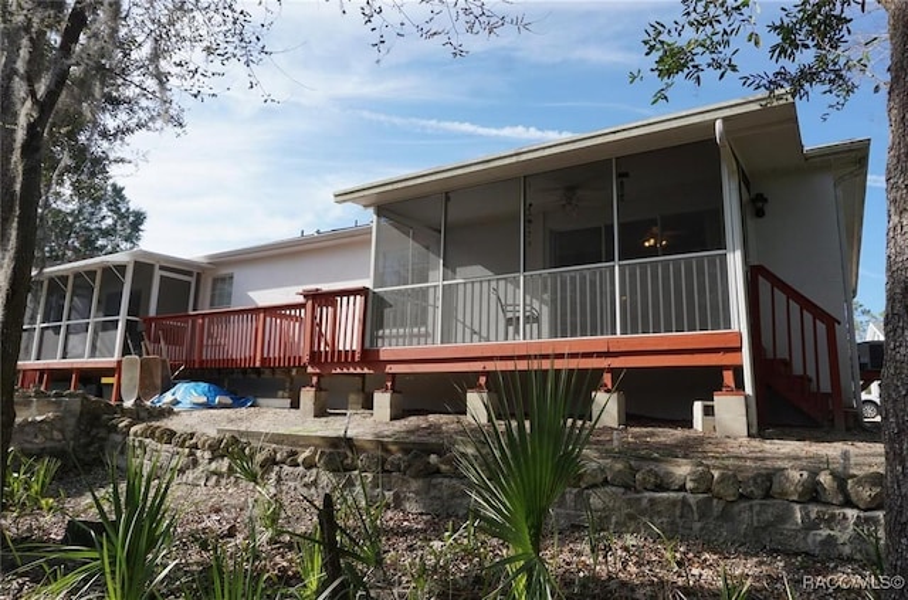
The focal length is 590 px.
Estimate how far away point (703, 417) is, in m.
6.352
